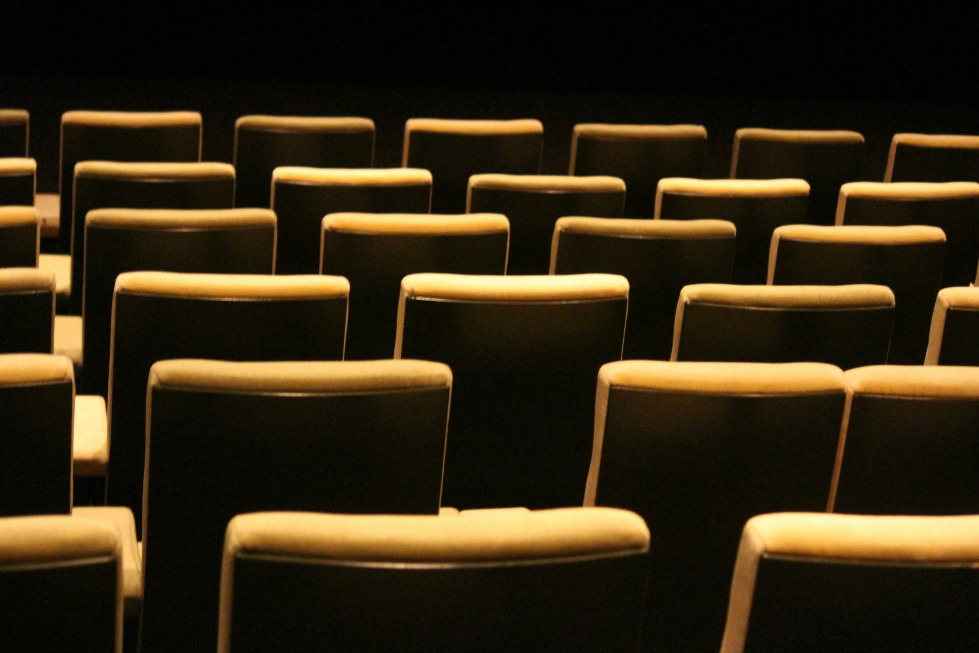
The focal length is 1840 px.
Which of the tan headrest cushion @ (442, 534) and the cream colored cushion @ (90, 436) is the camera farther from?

The cream colored cushion.

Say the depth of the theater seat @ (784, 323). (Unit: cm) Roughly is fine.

365 centimetres.

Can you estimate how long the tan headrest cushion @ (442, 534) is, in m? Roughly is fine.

0.57 metres.

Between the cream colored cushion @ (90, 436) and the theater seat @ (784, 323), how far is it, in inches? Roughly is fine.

56 inches.

